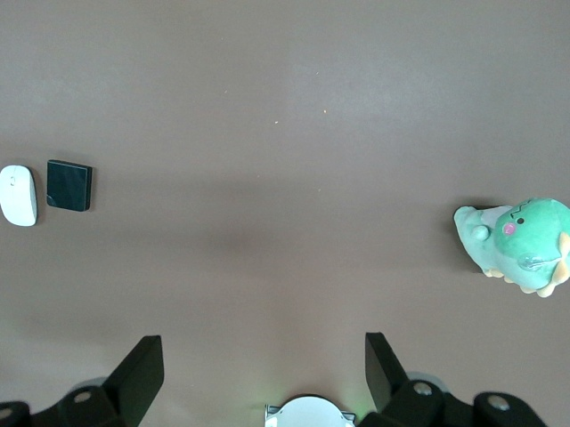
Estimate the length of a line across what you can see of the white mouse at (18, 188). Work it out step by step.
Physical span ≈ 11.3 cm
Edge pixels: (18, 165), (18, 225)
Span in the image = 225 − 165 = 60 px
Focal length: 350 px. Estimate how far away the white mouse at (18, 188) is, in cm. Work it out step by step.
Distance = focal length × physical span / span in the image = 350 × 11.3 / 60 = 65.9 cm
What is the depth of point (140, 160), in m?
0.610
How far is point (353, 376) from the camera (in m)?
0.694
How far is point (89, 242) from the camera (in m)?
0.652
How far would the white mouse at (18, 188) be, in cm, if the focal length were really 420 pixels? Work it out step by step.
Distance = focal length × physical span / span in the image = 420 × 11.3 / 60 = 79.1 cm
